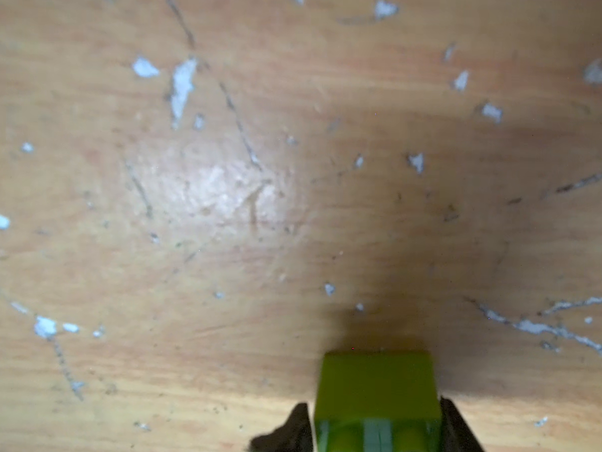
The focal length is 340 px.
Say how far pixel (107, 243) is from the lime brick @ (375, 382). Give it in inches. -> 3.0in
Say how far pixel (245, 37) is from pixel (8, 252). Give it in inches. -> 3.2in
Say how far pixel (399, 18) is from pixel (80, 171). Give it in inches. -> 3.0in
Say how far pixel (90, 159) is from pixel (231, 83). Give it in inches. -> 1.5in
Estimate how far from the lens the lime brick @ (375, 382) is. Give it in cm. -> 8.7cm
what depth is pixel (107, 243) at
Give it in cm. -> 9.4cm
